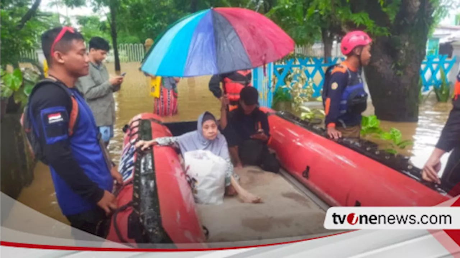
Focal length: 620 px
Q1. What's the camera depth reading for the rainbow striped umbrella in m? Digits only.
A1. 4.3

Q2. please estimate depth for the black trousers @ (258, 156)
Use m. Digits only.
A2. 4.7

